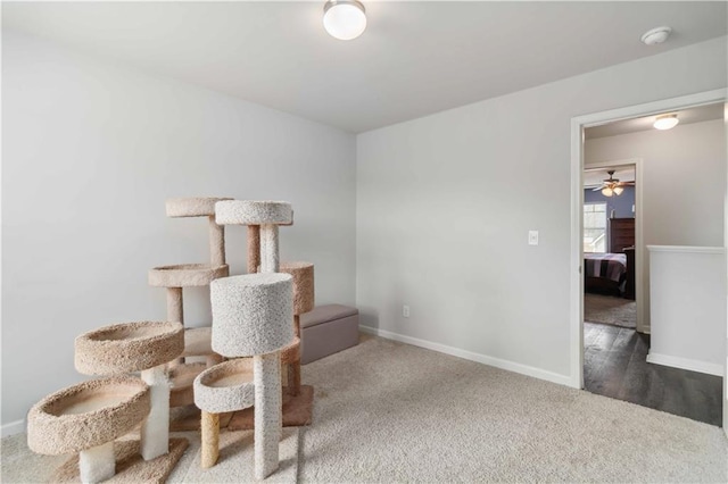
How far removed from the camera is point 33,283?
1913 millimetres

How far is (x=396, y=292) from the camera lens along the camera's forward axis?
3525 millimetres

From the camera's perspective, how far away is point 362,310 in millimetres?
3832

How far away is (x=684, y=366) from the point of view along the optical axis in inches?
111

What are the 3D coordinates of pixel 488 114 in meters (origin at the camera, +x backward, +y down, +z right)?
(-2.84, -1.04, 1.02)

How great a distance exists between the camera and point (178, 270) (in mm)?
2033

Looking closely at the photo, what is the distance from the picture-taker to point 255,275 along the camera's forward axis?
5.55 feet

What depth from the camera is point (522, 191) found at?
2.70m

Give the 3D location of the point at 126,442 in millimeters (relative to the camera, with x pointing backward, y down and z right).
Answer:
(-1773, 1023, -1209)

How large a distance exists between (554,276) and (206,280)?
7.78 ft

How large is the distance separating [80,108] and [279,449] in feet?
7.33

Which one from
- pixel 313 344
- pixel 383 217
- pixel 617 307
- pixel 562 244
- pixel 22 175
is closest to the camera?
pixel 22 175

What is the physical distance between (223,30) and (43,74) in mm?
1065

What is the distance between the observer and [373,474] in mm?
1569

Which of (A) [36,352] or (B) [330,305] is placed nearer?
(A) [36,352]

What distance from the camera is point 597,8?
65.1 inches

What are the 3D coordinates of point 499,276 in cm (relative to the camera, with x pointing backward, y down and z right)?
(-283, 28, 111)

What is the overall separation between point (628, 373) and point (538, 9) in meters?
2.66

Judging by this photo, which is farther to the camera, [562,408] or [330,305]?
[330,305]

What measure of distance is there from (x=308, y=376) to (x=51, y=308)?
1.65 m

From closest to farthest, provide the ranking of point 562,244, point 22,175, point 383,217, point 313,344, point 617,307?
point 22,175 → point 562,244 → point 313,344 → point 383,217 → point 617,307

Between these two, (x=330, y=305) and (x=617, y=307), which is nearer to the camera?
(x=330, y=305)

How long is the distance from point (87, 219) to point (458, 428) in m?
2.49
